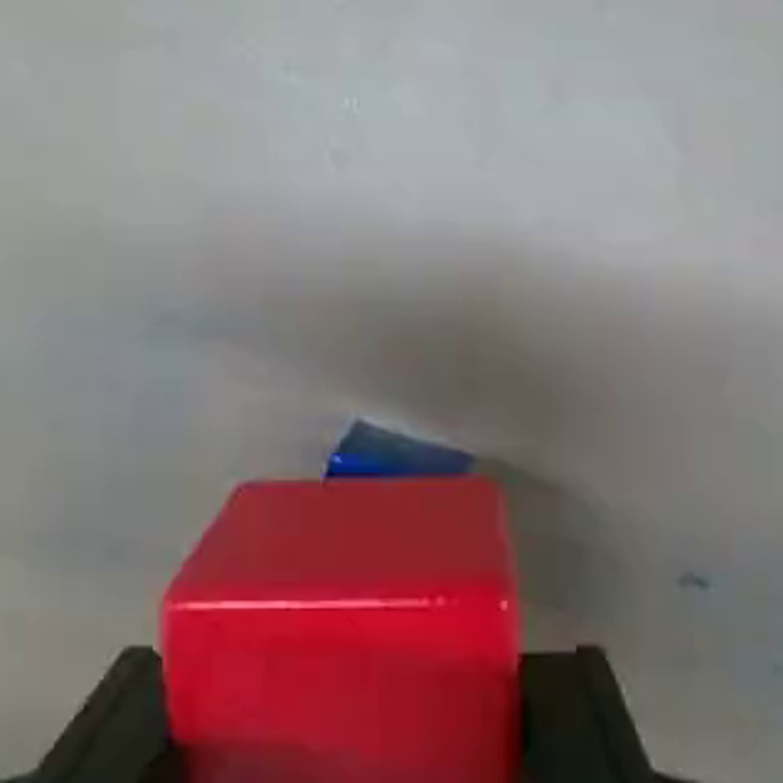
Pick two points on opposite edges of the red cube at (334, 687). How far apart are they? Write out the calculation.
True size: about 4.3 cm
Edge pixels: (169, 691), (516, 684)
Size in the image = sqrt((516 - 169)^2 + (691 - 684)^2) = 347 px
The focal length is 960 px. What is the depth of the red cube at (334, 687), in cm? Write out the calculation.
Distance = focal length * true size / size in the image = 960 * 4.3 / 347 = 11.9 cm
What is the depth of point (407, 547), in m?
0.132
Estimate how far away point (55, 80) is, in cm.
23.2
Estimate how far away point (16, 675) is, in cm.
25.8
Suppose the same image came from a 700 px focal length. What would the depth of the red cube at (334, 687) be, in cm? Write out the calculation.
Distance = focal length * true size / size in the image = 700 * 4.3 / 347 = 8.7 cm
